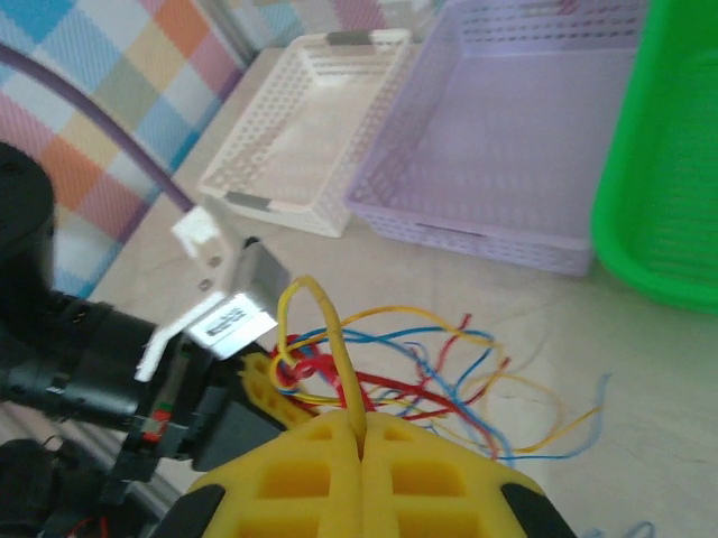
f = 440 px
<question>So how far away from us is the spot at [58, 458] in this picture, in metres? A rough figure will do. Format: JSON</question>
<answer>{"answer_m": 0.48}</answer>
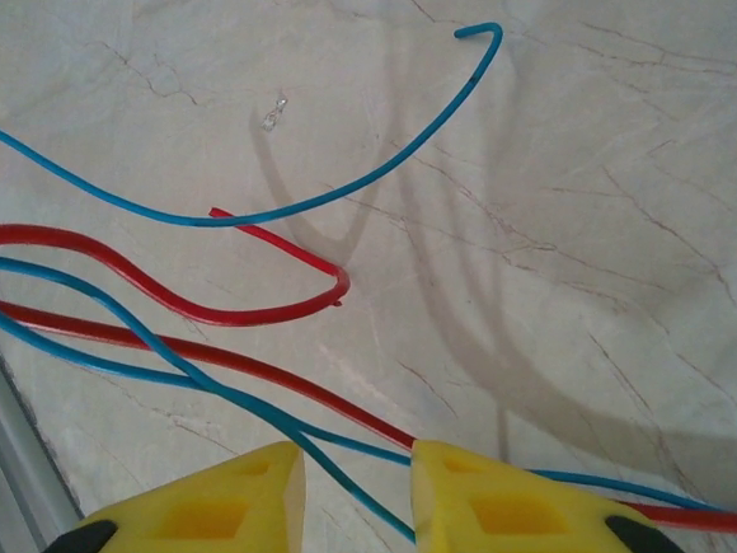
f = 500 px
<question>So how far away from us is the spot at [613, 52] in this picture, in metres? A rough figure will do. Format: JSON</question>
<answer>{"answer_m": 0.10}</answer>
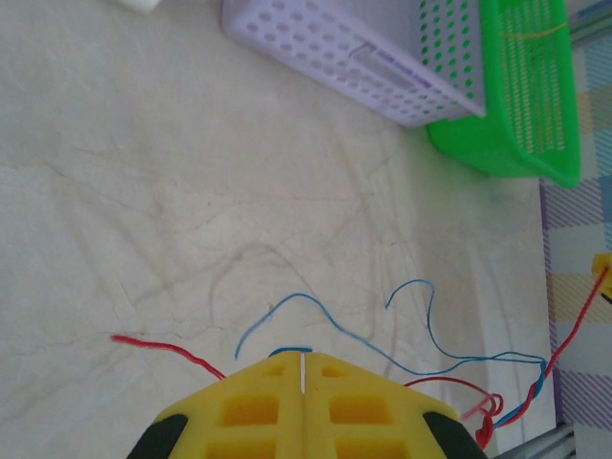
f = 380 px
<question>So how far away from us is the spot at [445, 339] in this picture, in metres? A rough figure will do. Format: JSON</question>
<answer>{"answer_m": 0.42}</answer>
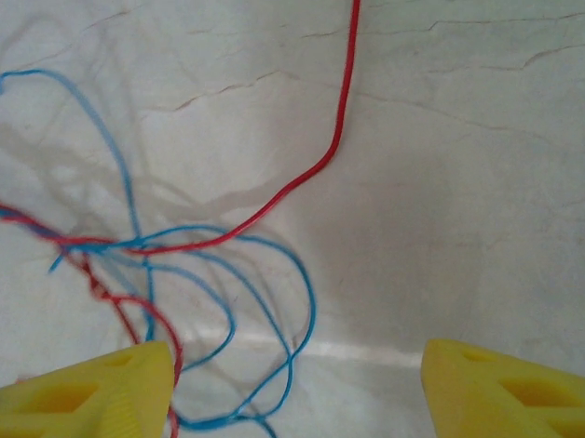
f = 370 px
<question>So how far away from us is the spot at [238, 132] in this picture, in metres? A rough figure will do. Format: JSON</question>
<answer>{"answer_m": 0.16}</answer>
